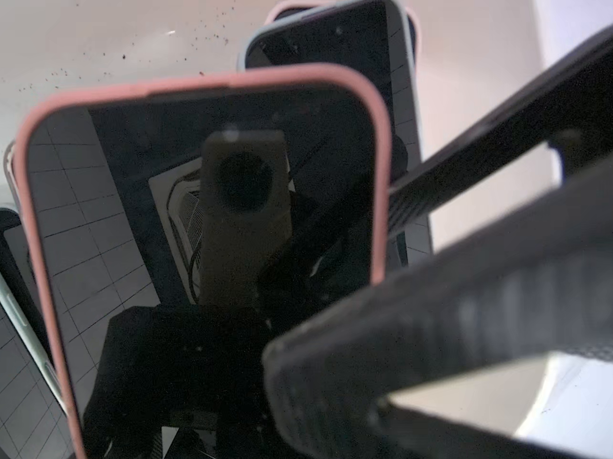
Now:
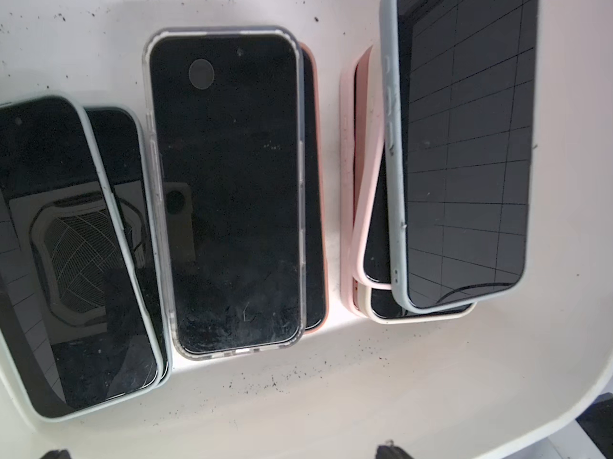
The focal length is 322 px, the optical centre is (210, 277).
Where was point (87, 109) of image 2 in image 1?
out of view
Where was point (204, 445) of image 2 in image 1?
out of view
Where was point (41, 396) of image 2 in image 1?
out of view
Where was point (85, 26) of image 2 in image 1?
out of view
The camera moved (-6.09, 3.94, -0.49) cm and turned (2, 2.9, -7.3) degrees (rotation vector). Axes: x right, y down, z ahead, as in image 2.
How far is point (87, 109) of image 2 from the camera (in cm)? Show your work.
Match in image 1: out of view, so can't triangulate
Depth by eye ≈ 15.6 cm
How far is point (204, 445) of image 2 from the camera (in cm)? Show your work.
Match in image 1: out of view, so can't triangulate
Depth by eye ≈ 19.9 cm
